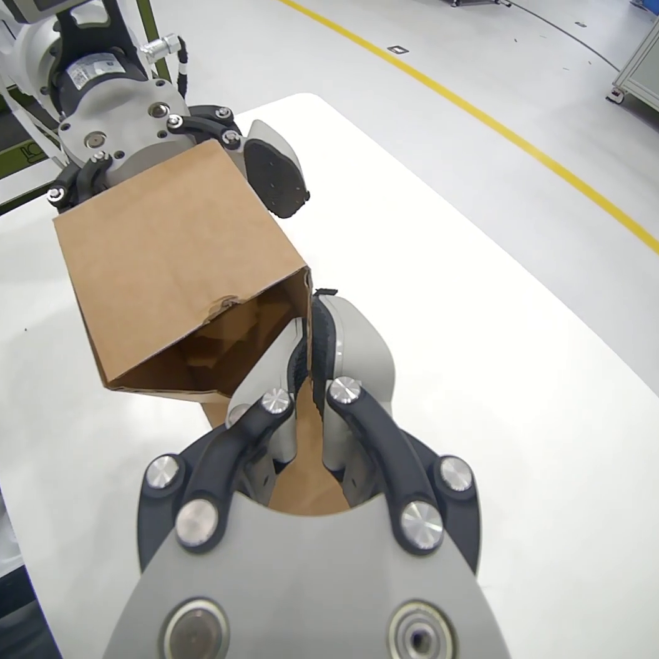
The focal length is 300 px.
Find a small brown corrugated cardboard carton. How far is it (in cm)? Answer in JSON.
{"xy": [186, 278], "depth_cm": 10.5}
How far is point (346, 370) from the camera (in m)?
0.092
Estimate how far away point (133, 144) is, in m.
0.160
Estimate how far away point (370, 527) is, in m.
0.059
